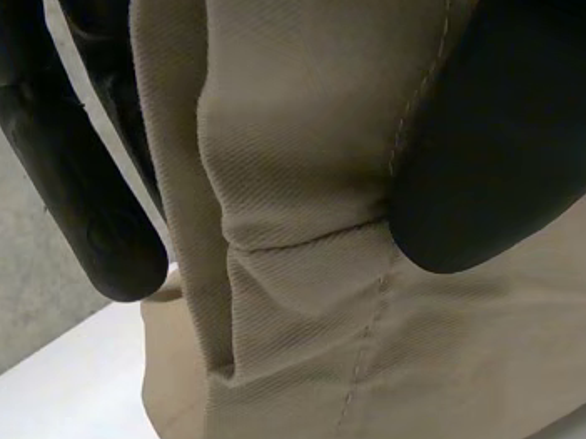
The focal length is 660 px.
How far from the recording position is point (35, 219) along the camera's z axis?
55.5 centimetres

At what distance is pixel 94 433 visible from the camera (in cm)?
34.9

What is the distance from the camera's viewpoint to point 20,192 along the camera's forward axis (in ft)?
1.798

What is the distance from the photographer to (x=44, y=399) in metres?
0.439

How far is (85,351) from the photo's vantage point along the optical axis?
1.605ft

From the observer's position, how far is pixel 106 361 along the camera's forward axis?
44.4cm

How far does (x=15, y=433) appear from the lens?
41.0cm

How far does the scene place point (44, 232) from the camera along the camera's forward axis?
558mm

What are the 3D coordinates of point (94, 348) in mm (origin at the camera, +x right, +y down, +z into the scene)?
(-149, 97, 485)

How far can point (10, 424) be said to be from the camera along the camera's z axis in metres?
0.426
